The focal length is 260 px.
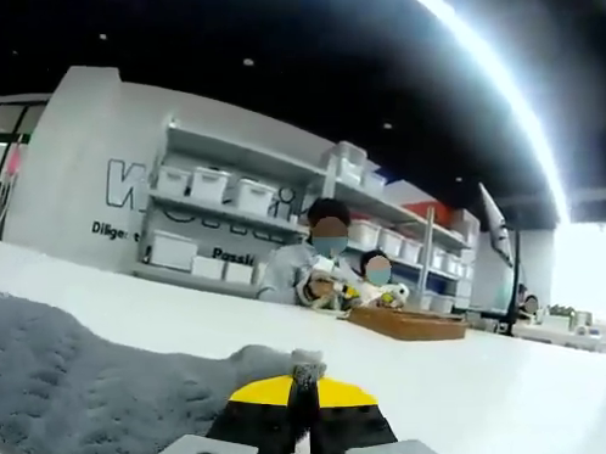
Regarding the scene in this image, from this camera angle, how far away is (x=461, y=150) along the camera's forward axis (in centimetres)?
288.1

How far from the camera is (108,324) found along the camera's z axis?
0.810ft

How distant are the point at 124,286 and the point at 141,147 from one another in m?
2.283

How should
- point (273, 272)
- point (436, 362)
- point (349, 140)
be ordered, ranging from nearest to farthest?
point (436, 362)
point (273, 272)
point (349, 140)

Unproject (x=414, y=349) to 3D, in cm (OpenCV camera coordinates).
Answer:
(23.8, 25.1, 46.2)

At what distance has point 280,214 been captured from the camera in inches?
108.81

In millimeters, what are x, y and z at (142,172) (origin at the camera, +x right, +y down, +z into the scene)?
(-1568, -594, 2168)

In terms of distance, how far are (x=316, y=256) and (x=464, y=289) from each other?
377.4 centimetres

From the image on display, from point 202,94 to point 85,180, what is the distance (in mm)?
1563

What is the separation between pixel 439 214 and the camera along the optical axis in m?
4.187

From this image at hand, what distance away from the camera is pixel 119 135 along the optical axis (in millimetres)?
2055

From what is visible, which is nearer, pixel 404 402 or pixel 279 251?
pixel 404 402

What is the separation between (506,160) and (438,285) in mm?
2304

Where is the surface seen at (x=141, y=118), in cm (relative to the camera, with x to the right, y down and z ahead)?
(-167.5, -121.5, 217.6)

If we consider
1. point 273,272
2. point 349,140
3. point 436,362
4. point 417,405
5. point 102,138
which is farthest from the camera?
point 349,140

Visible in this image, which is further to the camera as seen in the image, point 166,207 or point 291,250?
point 166,207

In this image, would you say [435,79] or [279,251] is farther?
[435,79]

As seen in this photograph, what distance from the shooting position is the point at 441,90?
2.067m

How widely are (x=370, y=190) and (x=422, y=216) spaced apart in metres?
1.806

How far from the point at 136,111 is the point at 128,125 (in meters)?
0.193

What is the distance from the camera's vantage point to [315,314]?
769 millimetres

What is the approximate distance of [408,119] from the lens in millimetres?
2644

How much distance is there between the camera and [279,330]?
1.538 ft
